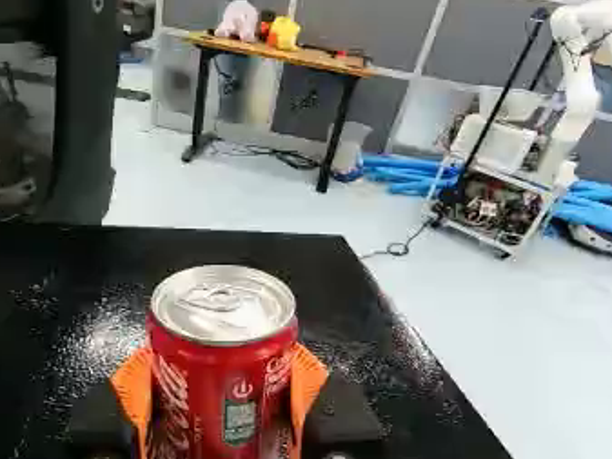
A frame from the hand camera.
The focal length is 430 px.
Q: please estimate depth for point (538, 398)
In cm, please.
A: about 165.3 centimetres
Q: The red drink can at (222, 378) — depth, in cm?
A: about 13.8 centimetres
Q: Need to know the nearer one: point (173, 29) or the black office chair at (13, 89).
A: the black office chair at (13, 89)
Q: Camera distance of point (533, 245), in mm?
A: about 2906 millimetres
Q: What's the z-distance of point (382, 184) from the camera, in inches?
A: about 127.1 inches
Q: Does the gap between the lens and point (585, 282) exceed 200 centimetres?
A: yes
